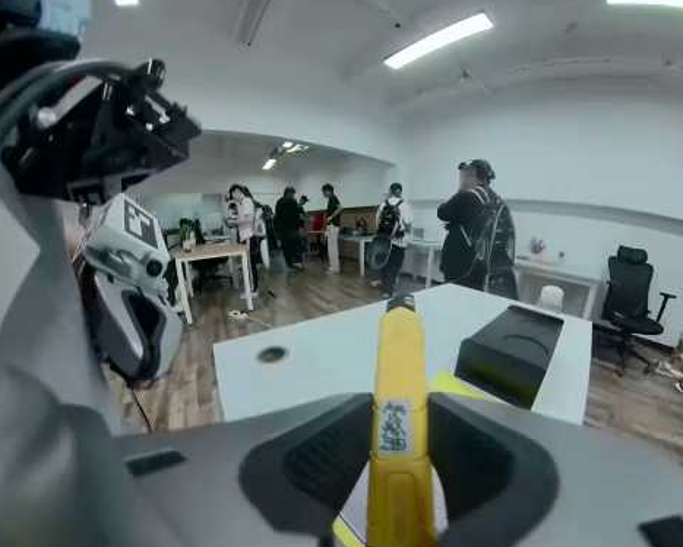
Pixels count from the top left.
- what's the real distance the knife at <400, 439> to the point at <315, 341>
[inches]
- 15.9 inches
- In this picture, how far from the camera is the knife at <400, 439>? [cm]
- 9.1 centimeters
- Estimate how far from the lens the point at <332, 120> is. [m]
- 2.942 meters
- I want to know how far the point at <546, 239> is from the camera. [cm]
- 181.7 centimeters
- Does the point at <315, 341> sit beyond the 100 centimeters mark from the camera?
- No
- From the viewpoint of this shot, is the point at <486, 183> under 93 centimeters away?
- No
